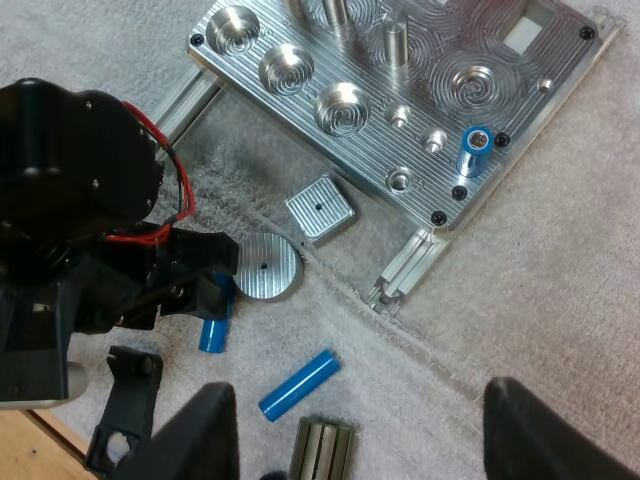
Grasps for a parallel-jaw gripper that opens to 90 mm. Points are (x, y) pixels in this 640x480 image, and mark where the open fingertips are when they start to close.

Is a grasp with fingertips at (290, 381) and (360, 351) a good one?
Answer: No

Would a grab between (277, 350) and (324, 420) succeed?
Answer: Yes

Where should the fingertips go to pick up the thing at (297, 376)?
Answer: [[285, 362], [317, 407]]

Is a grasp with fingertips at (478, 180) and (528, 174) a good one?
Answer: No

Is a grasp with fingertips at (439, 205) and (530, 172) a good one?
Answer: No

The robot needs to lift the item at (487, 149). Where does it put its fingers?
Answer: [[441, 149], [504, 165]]

